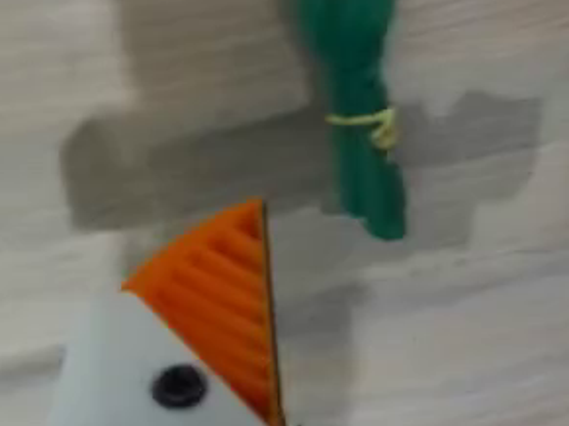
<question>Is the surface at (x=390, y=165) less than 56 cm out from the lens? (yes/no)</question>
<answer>Yes.</answer>
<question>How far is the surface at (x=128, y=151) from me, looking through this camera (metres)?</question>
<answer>0.26 m.</answer>
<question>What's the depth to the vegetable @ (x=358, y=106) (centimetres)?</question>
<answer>26 cm.</answer>
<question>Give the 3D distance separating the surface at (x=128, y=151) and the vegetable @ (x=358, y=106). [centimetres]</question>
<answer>9 cm.</answer>
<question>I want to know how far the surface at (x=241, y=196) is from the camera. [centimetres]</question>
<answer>28 cm.</answer>
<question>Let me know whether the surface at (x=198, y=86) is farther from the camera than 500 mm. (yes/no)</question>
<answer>No.</answer>
